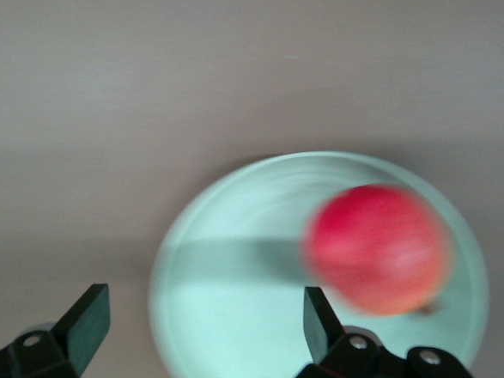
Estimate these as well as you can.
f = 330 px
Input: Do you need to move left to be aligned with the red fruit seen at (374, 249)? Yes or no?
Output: No.
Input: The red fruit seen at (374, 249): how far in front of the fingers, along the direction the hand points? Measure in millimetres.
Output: 18 mm.
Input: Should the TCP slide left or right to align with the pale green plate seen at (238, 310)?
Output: Right.
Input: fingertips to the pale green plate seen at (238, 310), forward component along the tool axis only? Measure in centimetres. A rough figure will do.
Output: 8 cm.
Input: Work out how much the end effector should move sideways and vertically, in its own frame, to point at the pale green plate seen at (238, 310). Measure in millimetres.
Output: Right: 17 mm, down: 55 mm.
